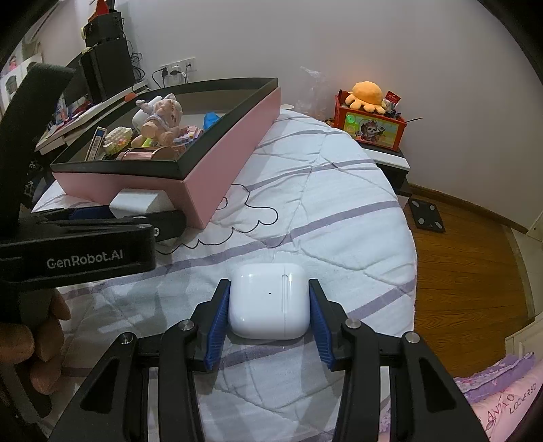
- What's nearer the camera in this picture, the orange plush octopus seen at (368, 95) or the quilted bed cover seen at (339, 211)?
- The quilted bed cover is in front.
- Q: distance between the point at (338, 255) and the point at (322, 123)? Use cm.
- It comes to 21.5 centimetres.
- Does the white earbud case seen at (269, 301) sit beyond the 7 centimetres mark from the camera? (yes/no)
- Yes.
- Which sits in front relative to the camera, the point at (264, 327) or the point at (322, 123)?
- The point at (264, 327) sits closer.
- depth of the red toy box seen at (372, 128)
Use cm.
- Maybe 75.8 centimetres.
- Along the viewing direction, how far away is the point at (426, 143)? Use cm.
- Close to 89.7 centimetres.
